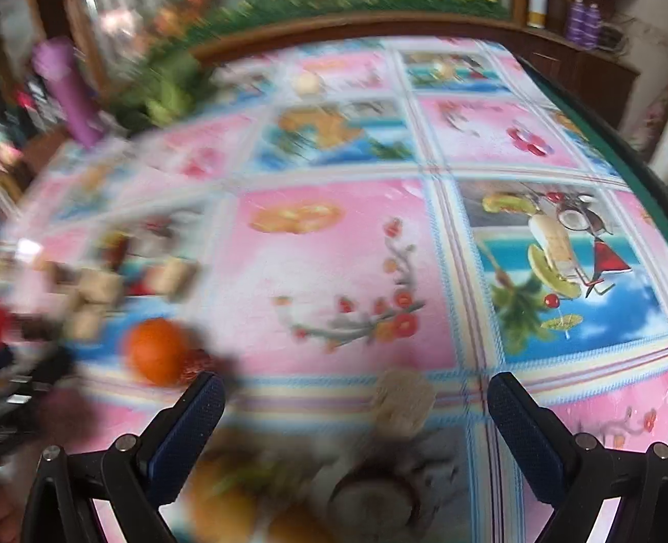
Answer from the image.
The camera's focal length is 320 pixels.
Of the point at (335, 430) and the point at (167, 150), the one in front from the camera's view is the point at (335, 430).
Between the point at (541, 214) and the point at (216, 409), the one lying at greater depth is the point at (541, 214).
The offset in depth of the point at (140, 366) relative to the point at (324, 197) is -8.4 cm.
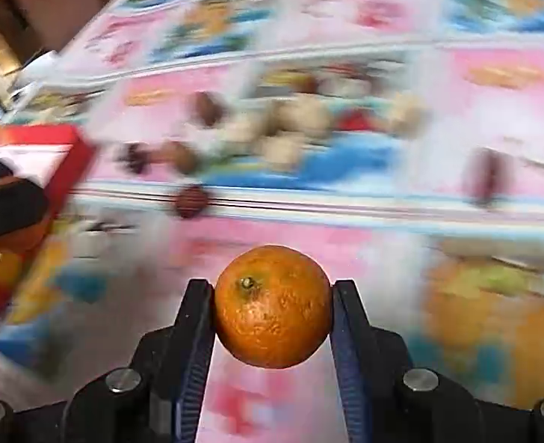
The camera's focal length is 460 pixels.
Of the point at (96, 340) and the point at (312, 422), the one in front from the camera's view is the point at (312, 422).
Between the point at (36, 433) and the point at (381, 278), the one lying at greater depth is the point at (381, 278).
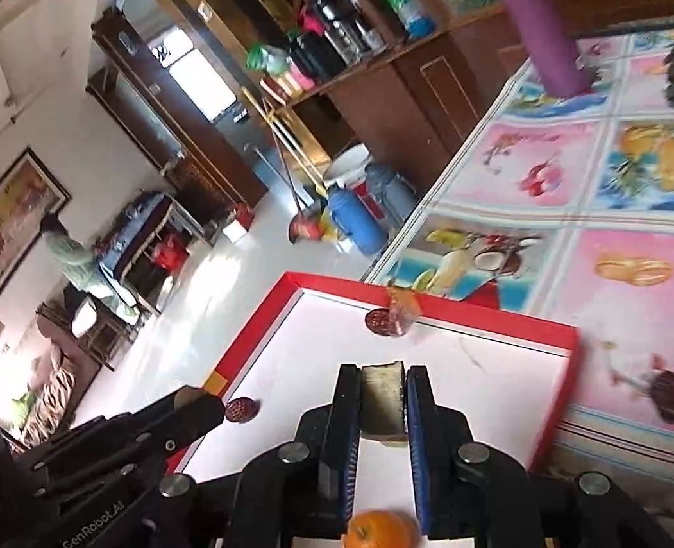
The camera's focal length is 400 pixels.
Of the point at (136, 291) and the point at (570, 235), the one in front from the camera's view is the point at (570, 235).
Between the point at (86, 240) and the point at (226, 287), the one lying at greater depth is the point at (86, 240).
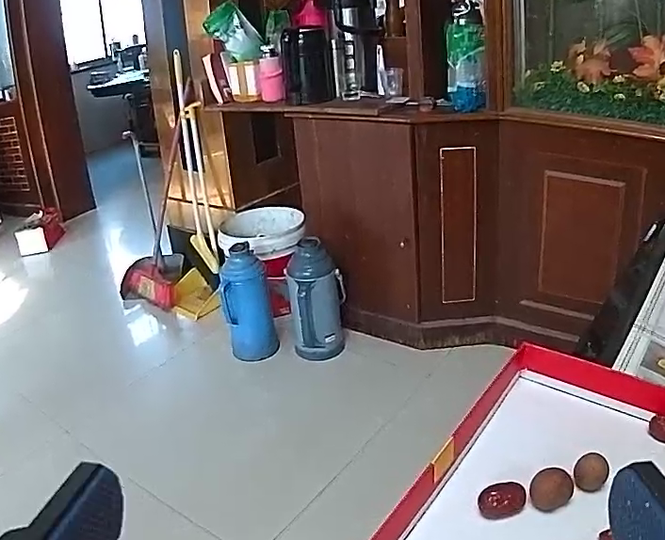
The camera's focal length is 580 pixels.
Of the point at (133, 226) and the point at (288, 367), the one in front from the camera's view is the point at (288, 367).
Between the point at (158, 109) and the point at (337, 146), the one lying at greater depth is the point at (158, 109).
